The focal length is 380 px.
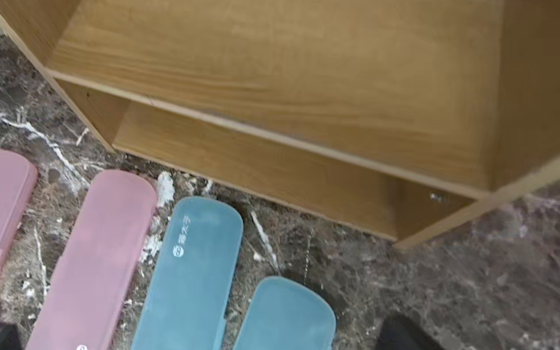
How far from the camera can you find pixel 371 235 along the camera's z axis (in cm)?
41.5

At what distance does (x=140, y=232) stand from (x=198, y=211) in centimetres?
6.2

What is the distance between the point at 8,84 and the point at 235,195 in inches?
13.08

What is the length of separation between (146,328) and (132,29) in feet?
0.824

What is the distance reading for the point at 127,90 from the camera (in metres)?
0.254

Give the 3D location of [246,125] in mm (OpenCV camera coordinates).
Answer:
(-24, -31, 254)

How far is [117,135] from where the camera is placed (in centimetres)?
40.1

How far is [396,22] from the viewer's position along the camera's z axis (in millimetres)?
282

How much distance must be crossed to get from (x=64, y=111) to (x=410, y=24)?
1.258ft

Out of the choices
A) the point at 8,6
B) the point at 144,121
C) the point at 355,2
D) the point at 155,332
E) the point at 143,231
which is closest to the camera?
the point at 8,6

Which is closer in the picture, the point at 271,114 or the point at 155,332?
the point at 271,114

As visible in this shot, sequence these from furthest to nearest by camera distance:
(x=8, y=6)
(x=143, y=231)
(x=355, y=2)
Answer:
(x=143, y=231) > (x=355, y=2) > (x=8, y=6)

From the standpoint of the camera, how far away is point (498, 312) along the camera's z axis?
0.404m

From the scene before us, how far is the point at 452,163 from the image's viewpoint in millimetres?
253

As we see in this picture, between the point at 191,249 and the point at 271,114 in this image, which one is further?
the point at 191,249

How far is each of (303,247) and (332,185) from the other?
0.209 feet

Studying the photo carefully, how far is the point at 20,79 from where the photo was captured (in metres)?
0.436

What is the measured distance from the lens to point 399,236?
15.30 inches

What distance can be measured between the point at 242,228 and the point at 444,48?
0.223m

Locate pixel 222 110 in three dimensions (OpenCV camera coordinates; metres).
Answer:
(-0.039, -0.040, 0.254)

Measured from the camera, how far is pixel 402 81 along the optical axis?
0.878ft

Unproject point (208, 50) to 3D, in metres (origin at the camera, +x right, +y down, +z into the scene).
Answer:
(-0.052, -0.084, 0.267)

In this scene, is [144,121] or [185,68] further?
[144,121]
